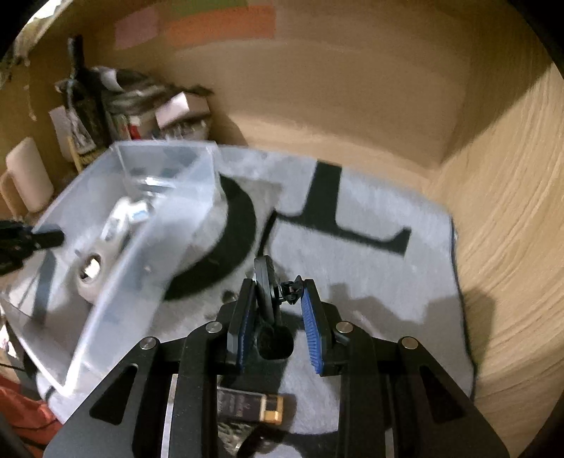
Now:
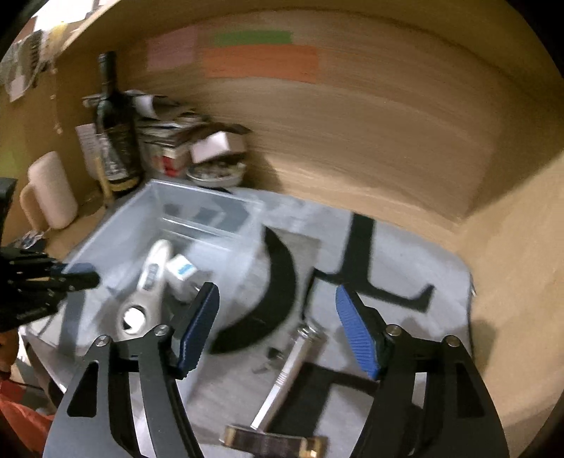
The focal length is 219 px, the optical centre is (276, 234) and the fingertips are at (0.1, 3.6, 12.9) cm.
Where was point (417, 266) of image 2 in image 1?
[390, 209]
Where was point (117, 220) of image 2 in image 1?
[81, 183]
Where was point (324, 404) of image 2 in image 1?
[289, 356]
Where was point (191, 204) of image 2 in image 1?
[151, 160]
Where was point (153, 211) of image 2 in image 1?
[117, 172]
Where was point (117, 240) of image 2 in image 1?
[83, 202]
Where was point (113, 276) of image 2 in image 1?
[81, 238]
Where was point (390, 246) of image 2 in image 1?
[359, 190]
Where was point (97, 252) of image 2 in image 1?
[64, 215]
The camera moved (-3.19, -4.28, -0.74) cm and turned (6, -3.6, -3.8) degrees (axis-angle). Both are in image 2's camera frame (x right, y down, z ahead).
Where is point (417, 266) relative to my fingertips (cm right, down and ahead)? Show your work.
In image 1: (390, 209)
Lens distortion: too large to triangulate
Depth by eye ≈ 26.6 cm
Right of the camera ≈ 20.4 cm
Down from the camera ≈ 4.6 cm
From the fingertips = (right, down, depth) - fingertips = (20.4, 4.6, 26.6) - (0.1, 3.6, 12.9) = (20.3, 1.0, 13.7) cm
Would the fingertips close on that exact spot? no
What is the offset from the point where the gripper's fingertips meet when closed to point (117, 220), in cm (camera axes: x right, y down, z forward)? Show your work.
In image 1: (81, 183)
Lens distortion: too large to triangulate
Depth by eye ≈ 20.5 cm
Right of the camera ≈ -18.6 cm
Down from the camera ≈ -1.6 cm
From the fingertips = (right, down, depth) - fingertips = (-18.6, -1.6, 20.5) - (0.1, 3.6, 12.9) = (-18.7, -5.2, 7.6) cm
Would the fingertips close on that exact spot? no
